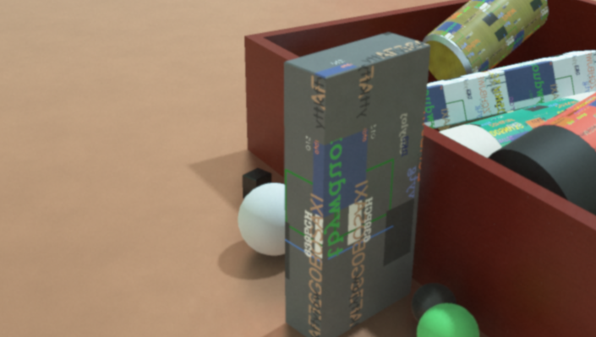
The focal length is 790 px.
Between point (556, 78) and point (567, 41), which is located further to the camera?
point (567, 41)

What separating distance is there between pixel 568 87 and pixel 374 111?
0.298 m

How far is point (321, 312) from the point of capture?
516 mm

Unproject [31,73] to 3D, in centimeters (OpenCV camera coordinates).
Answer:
(-33.6, -12.1, 100.2)

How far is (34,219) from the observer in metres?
0.679

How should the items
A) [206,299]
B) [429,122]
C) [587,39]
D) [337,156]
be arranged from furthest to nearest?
[587,39], [429,122], [206,299], [337,156]

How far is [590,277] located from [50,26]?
0.950 meters

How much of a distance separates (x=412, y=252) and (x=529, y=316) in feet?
0.326

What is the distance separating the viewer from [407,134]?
51.3cm

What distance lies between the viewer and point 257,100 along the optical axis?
0.758 metres

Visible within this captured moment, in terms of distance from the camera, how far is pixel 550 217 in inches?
18.18

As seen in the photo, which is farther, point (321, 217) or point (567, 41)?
point (567, 41)

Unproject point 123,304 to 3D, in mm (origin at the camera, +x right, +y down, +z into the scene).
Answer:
(-126, 98, 572)

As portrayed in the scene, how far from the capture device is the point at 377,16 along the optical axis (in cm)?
81.1

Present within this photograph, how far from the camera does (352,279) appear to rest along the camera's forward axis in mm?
527

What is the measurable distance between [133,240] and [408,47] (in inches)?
11.46

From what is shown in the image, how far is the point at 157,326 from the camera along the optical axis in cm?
55.0
